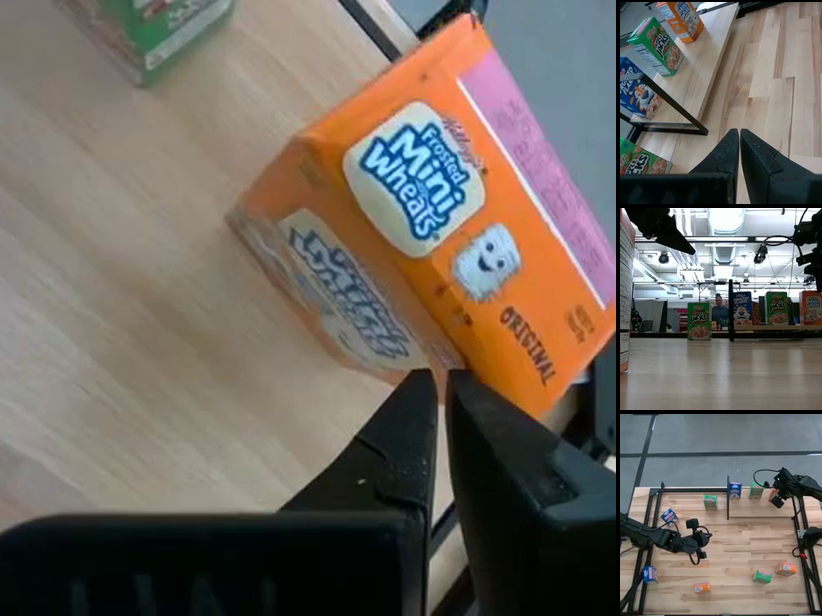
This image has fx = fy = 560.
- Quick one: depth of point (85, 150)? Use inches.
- 8 in
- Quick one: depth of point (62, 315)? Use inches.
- 8 in
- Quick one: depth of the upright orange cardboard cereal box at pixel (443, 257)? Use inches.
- 4 in
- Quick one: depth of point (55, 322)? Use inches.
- 8 in
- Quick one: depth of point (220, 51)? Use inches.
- 8 in
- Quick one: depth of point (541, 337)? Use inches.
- 4 in
